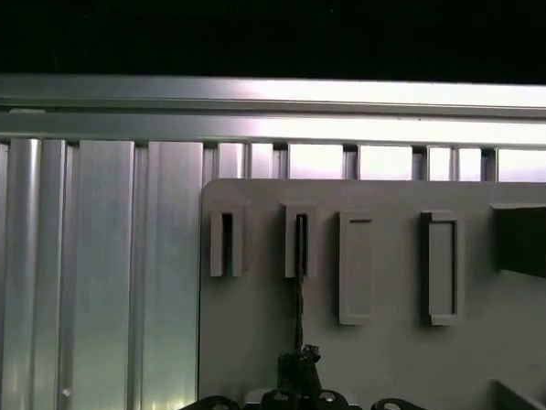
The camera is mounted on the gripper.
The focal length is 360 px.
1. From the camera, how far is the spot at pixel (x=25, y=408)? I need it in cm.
19.9 cm
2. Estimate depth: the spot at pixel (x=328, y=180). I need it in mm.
199 mm
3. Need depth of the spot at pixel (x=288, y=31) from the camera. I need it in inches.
30.1 in
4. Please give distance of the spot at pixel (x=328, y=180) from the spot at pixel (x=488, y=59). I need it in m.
0.790 m
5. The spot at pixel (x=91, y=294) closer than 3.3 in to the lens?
Nope
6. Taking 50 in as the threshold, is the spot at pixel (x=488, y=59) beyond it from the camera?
Nope
